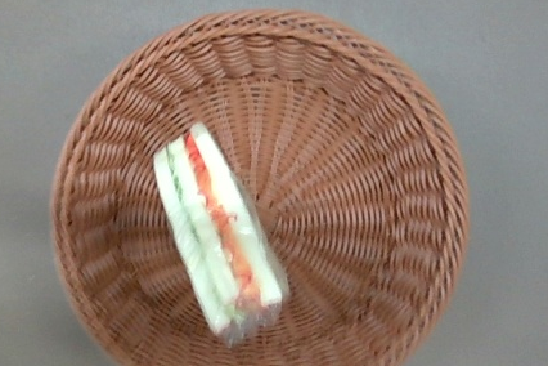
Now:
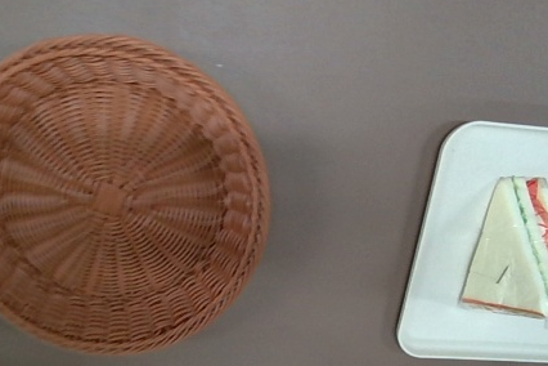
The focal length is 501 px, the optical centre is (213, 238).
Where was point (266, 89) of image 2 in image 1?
[459, 96]
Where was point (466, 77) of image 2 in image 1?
out of view
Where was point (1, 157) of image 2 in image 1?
[129, 162]
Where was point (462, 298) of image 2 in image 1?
out of view
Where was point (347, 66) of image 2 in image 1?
out of view
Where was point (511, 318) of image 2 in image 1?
out of view
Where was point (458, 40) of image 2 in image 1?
out of view
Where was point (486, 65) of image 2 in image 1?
out of view
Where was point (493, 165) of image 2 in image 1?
out of view
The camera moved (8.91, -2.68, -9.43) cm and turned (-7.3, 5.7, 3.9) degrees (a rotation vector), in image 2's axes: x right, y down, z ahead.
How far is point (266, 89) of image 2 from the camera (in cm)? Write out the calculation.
Same point in image 1: (459, 96)
Lens distortion: small
Corrected for the turn = (459, 96) rotated by (7.3, -5.7, -3.9) degrees = (397, 17)
Disparity in x = 397 - 266 = 131 px
Pixels from centre = 397 - 213 = 184 px
Depth = (focal length · move right - pixels from centre · move ahead) / disparity = (501 · 8.91 - 184 · (-9.43)) / 131 = (4463.91 - (-1735.12)) / 131 = 6199.03 / 131 = 47.3 cm
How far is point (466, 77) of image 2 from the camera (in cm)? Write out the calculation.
Same point in image 1: out of view, so can't triangulate
Estimated depth ≈ 47.5 cm
